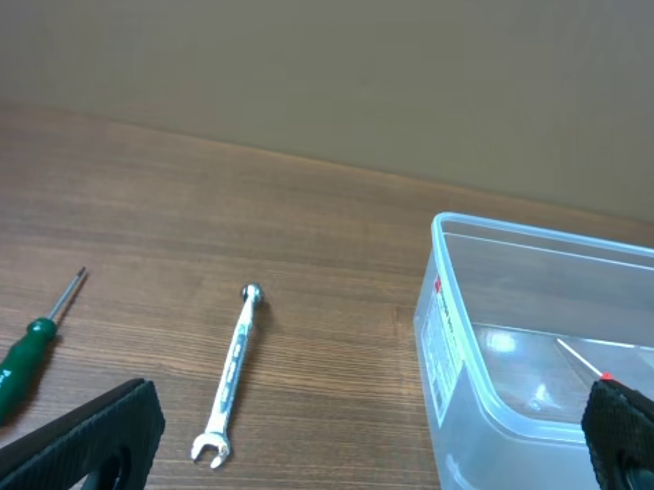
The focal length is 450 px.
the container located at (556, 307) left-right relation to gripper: right
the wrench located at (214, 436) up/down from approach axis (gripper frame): 133 mm down
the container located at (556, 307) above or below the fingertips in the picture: above
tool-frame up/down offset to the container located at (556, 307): 145 mm down
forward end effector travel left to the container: 246 mm
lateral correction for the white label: right
